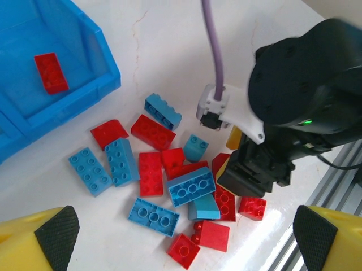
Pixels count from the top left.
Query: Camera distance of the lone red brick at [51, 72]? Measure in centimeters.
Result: I'd estimate 34.6 cm.
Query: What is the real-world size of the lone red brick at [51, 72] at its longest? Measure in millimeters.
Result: around 66 mm
